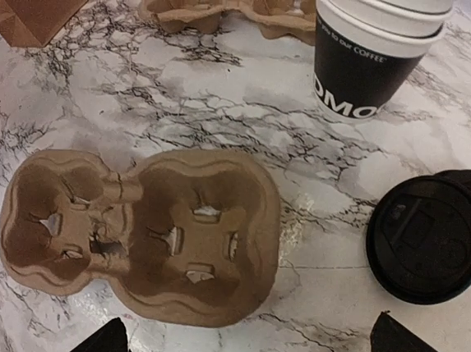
To lose sight of the lid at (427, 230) as quickly as possible by panning, which way should the camera go, right or left?
[A] left [B] right
A
If a person described the brown pulp cup carrier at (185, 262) as being to the left of the lid here, did they make an error?
[A] yes [B] no
B
